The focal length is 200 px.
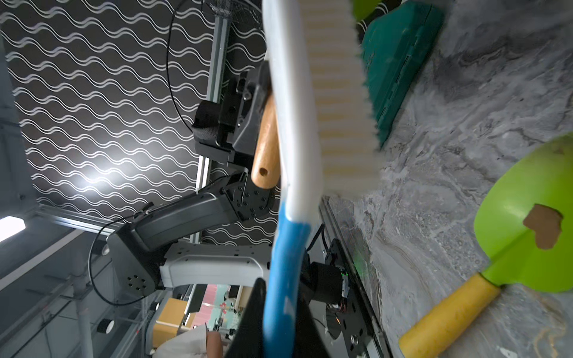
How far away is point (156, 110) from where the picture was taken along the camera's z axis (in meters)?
0.561

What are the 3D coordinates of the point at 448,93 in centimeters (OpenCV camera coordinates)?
(21.7, -9.6, 25.3)

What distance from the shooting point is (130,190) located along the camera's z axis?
64.7cm

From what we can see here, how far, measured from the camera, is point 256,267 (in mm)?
360

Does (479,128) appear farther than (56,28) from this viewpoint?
No

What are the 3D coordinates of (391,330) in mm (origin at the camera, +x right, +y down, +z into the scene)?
(148, 187, 258)

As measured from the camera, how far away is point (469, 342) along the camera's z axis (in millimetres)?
174

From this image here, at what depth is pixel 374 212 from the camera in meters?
0.355

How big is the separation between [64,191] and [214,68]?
64.1 centimetres

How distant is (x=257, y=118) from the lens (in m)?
0.129

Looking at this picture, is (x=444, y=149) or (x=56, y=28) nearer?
(x=444, y=149)

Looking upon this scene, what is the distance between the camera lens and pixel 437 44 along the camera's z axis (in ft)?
0.961

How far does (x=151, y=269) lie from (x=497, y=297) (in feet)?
1.431

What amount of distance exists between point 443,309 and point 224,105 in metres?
0.261

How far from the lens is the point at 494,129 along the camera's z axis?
7.54 inches

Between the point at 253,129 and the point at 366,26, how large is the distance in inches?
20.75

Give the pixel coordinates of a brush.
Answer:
[294, 123]
